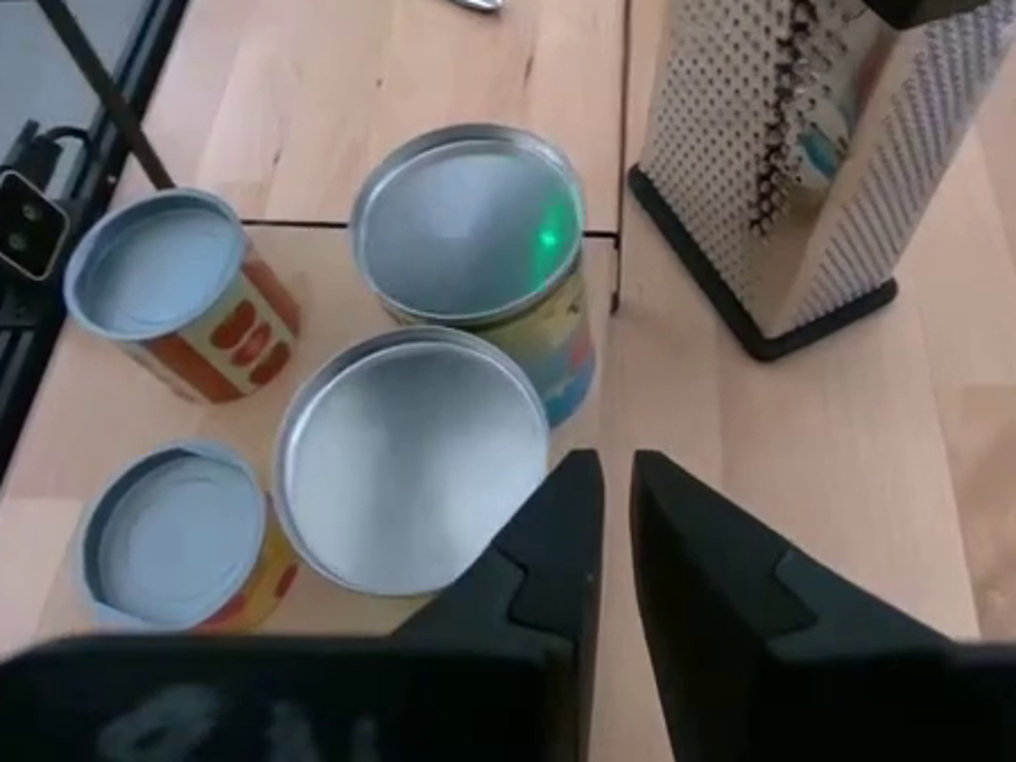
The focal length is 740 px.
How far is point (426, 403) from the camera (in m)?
0.19
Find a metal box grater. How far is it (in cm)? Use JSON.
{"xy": [833, 48], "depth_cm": 21.5}
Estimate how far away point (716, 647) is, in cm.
6.4
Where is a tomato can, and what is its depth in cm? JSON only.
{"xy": [186, 557], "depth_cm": 24.1}
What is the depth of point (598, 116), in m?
0.41
